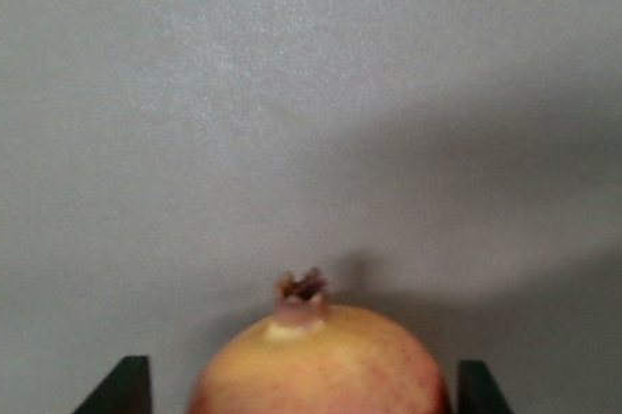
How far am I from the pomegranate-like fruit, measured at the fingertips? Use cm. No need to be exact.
4

